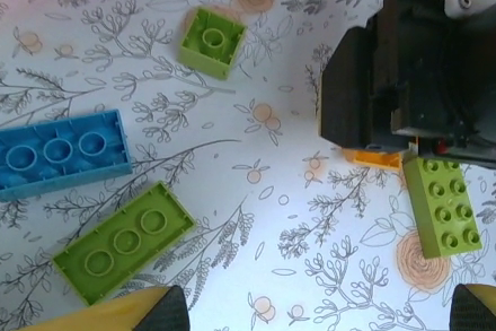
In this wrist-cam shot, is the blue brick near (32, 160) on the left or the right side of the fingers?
left
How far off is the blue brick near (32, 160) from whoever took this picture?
8.4 inches
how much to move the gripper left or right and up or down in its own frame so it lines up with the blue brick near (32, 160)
left 5.5 inches / down 1.1 inches
